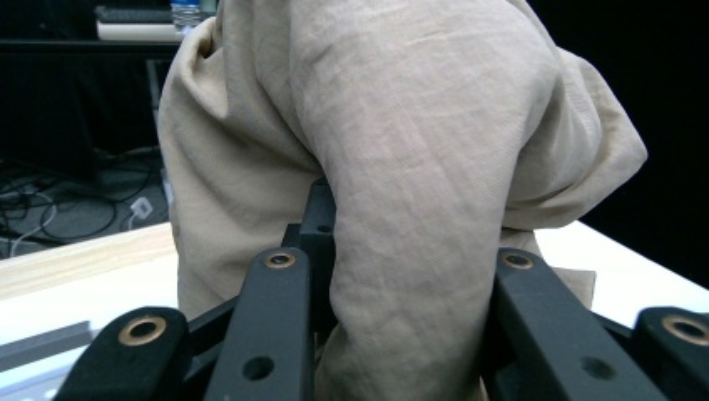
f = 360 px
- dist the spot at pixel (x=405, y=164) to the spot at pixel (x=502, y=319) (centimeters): 3.4
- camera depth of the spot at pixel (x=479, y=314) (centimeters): 6.8
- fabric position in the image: (x=402, y=167)
